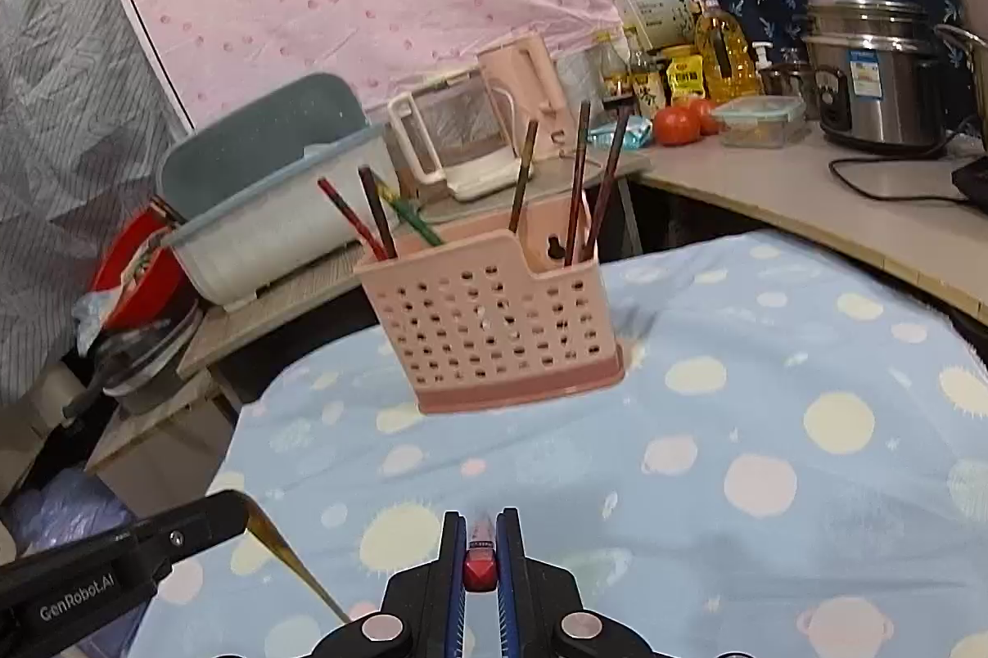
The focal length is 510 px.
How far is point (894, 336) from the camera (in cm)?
32.3
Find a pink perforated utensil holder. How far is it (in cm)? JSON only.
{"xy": [486, 321], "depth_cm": 38.9}
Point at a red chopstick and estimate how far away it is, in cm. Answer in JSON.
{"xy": [327, 187], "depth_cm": 40.6}
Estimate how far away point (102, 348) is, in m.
0.757
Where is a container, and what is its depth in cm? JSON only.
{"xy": [755, 121], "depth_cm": 64.6}
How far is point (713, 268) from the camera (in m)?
0.505
